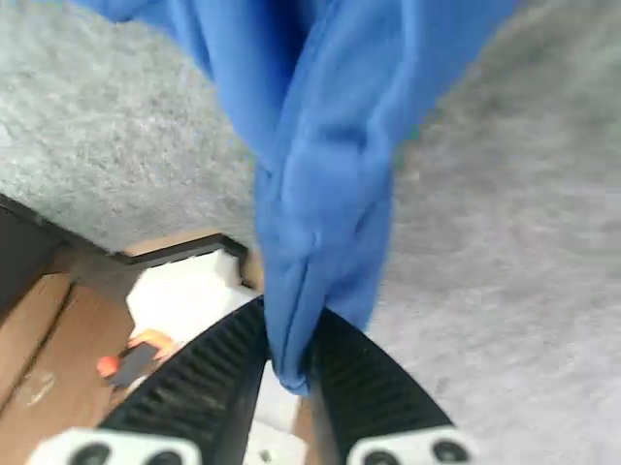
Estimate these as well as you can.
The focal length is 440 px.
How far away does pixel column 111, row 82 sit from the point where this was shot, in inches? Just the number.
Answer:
5.8
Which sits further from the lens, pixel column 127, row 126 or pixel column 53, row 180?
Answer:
pixel column 53, row 180
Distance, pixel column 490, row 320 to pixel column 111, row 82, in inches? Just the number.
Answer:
7.1
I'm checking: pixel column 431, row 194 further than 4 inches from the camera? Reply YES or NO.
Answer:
YES.
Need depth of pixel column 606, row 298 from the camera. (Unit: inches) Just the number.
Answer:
7.0
